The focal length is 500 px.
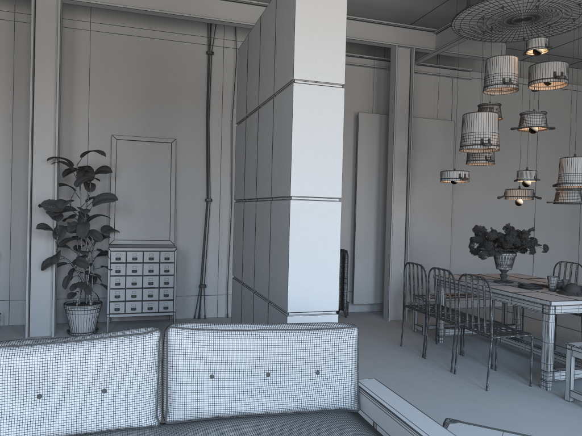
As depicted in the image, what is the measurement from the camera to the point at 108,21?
653 cm

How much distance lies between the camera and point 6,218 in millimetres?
6225

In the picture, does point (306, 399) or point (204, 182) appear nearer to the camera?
point (306, 399)

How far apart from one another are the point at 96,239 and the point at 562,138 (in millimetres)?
7778

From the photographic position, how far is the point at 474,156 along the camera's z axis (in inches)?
228

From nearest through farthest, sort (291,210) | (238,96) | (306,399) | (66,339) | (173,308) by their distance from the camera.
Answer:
(66,339)
(306,399)
(291,210)
(238,96)
(173,308)

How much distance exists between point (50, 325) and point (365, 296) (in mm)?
4250

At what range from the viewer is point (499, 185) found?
8.42m

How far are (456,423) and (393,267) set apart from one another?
4304 mm

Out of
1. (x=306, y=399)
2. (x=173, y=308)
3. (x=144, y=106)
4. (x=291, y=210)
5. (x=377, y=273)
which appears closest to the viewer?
(x=306, y=399)

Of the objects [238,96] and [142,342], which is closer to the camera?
[142,342]

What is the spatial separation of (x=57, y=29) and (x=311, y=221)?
13.7 ft

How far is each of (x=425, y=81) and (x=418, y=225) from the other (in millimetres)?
2281

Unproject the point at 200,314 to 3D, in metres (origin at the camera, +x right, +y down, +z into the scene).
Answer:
(-1.25, 1.34, 6.97)

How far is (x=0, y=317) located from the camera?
6227mm

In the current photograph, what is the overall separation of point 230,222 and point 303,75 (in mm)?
3742

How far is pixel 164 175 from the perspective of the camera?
672cm

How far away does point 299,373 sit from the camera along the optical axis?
2545 mm

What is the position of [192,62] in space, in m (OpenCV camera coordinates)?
(-1.34, -2.12, 6.86)

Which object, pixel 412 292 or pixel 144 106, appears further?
pixel 412 292

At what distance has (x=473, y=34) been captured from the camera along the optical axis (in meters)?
5.97

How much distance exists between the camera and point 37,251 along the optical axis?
5756 millimetres

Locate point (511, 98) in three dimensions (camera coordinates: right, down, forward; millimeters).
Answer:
(3703, -2007, 8454)
